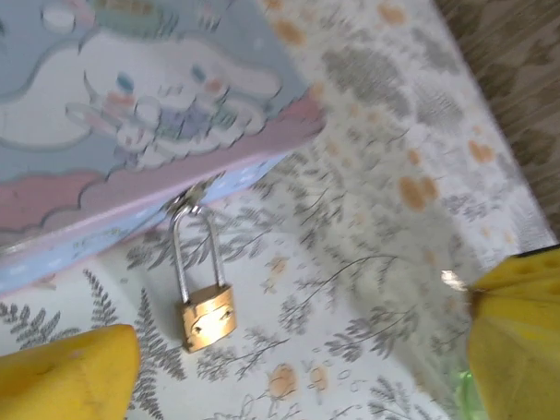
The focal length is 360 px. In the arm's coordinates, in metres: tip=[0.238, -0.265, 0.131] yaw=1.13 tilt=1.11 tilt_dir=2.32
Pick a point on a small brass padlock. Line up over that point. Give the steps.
Small brass padlock: at (209, 319)
Spot straight below the gripper: (161, 376)
Gap right in the picture ≈ 0.014 m
Gap up in the picture ≈ 0.025 m
Picture right, in the arm's axes = (cos(yaw), sin(yaw)) = (cos(1.13), sin(1.13)) = (0.427, 0.904)
Picture up, in the arm's axes = (-sin(yaw), cos(yaw)) = (-0.904, 0.427)
Move = gap right × picture right + gap up × picture up = 0.014 × (0.427, 0.904) + 0.025 × (-0.904, 0.427) = (-0.017, 0.023) m
Target = tip + move = (0.238, -0.265) + (-0.017, 0.023) = (0.221, -0.242) m
Length of the move = √((-0.017)² + 0.023²) = 0.029 m
Already lined up (within 0.02 m)? 0.029 ≥ 0.02, so no
